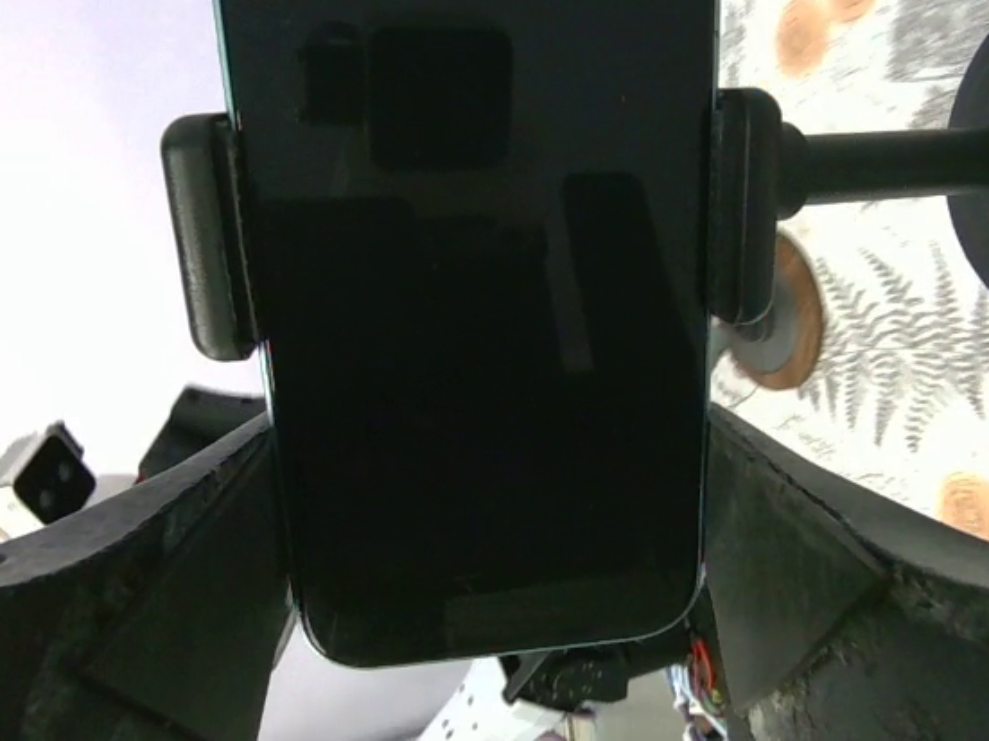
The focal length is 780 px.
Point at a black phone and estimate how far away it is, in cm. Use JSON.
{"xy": [471, 22], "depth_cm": 9.9}
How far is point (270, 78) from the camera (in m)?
0.099
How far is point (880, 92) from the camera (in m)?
0.340
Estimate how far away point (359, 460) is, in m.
0.116
